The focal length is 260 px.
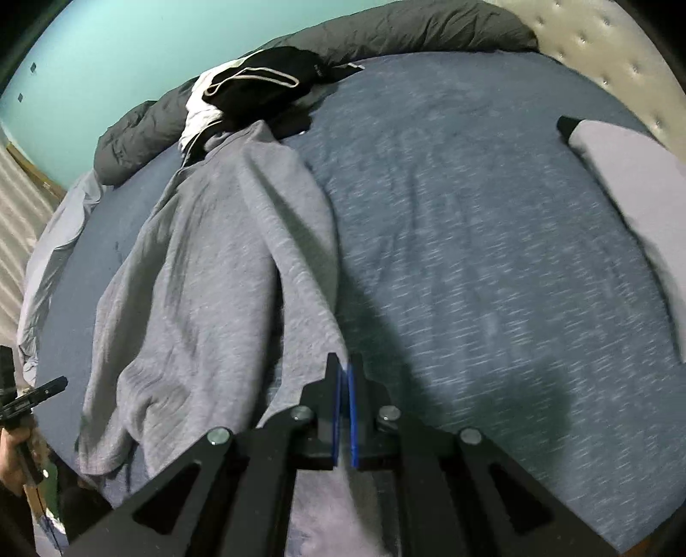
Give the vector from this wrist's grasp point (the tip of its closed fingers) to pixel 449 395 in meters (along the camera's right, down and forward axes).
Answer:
(0.078, 0.039, 0.043)

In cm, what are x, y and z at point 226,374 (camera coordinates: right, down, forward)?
(-11.3, 7.9, 23.1)

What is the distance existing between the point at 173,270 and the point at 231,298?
15.5cm

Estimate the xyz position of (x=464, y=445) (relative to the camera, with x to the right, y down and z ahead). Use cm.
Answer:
(3.5, 4.4, 6.0)

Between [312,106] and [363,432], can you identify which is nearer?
[363,432]

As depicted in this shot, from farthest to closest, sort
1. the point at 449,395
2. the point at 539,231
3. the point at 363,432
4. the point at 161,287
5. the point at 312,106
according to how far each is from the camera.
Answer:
the point at 312,106 → the point at 161,287 → the point at 539,231 → the point at 449,395 → the point at 363,432

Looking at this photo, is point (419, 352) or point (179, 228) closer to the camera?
point (419, 352)

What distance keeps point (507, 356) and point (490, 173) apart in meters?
0.223

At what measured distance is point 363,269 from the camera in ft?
0.836

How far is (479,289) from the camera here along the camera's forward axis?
0.673ft

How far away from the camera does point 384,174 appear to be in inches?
12.15

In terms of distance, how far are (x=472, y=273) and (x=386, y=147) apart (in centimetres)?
23.4

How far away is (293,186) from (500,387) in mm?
312

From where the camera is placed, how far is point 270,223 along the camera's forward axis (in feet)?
0.829

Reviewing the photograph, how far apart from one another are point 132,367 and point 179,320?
11.4cm

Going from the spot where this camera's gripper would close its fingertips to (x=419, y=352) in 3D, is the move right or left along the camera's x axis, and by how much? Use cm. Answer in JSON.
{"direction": "right", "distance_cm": 6.0}

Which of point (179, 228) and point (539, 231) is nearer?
point (539, 231)

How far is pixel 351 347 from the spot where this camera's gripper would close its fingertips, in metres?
0.091

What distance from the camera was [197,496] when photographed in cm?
4.1

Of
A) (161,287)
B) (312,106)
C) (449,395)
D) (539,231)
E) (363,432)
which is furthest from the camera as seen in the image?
(312,106)

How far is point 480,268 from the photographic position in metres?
0.214

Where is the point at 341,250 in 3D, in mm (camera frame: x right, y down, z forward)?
(-1, -45, 274)

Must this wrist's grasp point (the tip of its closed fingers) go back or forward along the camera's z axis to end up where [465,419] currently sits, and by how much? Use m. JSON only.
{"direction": "forward", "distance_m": 0.031}

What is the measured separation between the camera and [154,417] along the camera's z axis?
222 millimetres

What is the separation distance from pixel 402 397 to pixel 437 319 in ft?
0.227

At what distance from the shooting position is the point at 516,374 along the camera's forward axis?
0.161 meters

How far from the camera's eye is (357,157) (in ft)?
1.119
